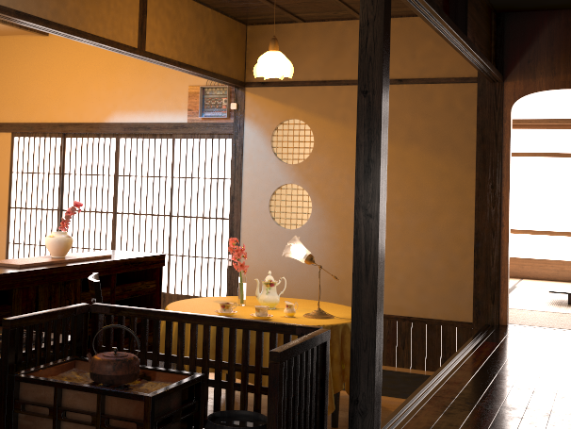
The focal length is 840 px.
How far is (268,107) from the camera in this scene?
7762mm

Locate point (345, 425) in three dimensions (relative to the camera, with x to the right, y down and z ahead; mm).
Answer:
(377, 1341, 5494)

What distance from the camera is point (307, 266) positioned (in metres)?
7.65

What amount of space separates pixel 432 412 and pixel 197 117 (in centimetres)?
455

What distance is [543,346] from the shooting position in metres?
6.15

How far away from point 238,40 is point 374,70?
448cm

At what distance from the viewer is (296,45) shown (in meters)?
7.65

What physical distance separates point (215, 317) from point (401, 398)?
9.93 ft

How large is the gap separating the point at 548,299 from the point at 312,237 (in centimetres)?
291

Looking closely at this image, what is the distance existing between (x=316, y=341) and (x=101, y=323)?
1128mm

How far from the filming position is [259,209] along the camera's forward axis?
7.81 meters

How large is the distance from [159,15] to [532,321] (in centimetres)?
406

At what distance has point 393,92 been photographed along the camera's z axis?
289 inches

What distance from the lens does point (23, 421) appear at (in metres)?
3.27

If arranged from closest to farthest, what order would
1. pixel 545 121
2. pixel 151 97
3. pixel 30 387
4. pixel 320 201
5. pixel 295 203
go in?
pixel 30 387 < pixel 320 201 < pixel 151 97 < pixel 295 203 < pixel 545 121

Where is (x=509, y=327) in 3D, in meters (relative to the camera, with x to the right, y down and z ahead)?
(1.80, 0.90, 6.95)

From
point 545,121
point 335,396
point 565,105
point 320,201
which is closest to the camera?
point 335,396

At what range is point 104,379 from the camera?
3.24 meters

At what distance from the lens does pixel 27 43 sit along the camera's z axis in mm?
8757

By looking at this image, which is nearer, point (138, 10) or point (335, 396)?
point (335, 396)

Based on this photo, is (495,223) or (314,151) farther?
(314,151)

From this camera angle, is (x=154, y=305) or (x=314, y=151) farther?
(x=314, y=151)

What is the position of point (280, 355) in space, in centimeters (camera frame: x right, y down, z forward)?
(-2, 48, 292)
